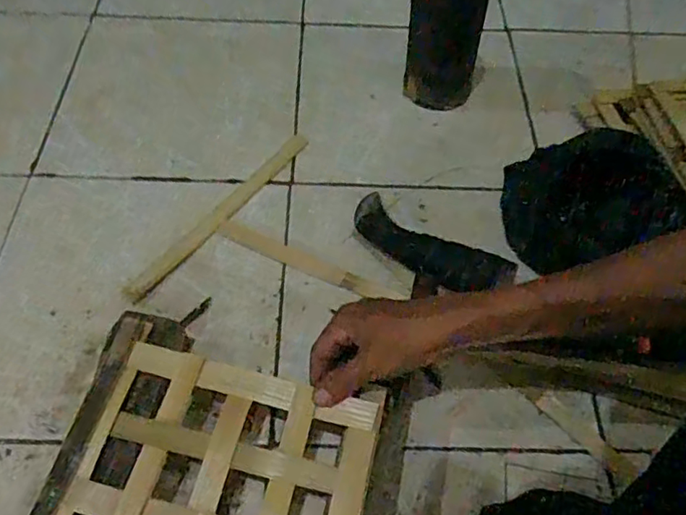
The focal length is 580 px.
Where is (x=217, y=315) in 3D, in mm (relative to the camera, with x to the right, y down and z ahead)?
(-125, 57, 576)

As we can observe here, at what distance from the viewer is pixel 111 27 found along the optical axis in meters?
0.810

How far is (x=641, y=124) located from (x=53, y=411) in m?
0.704

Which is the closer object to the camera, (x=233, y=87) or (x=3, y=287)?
(x=3, y=287)

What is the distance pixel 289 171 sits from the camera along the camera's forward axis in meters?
0.680

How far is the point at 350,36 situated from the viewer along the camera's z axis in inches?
32.28

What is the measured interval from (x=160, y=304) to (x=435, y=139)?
1.251ft

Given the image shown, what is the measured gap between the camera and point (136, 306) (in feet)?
1.889

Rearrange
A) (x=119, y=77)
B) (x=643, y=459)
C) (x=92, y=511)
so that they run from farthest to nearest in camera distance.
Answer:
(x=119, y=77)
(x=643, y=459)
(x=92, y=511)

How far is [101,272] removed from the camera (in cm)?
59.5

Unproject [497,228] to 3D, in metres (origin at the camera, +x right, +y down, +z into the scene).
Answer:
(0.169, -0.032, 0.633)

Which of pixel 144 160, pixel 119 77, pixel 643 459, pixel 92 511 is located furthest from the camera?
pixel 119 77

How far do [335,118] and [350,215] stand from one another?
15.5cm

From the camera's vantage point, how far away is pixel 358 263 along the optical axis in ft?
2.015

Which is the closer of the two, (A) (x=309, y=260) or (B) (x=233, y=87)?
(A) (x=309, y=260)

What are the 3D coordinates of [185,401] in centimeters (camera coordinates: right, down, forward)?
(-12.8, 11.7, 47.0)

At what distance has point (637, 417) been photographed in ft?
1.733

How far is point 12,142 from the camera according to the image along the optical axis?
0.704 metres

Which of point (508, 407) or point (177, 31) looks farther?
point (177, 31)

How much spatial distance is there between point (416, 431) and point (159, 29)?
25.54 inches

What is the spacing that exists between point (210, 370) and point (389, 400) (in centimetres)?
15.6

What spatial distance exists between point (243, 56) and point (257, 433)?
548 mm

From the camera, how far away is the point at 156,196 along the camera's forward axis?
2.148 feet
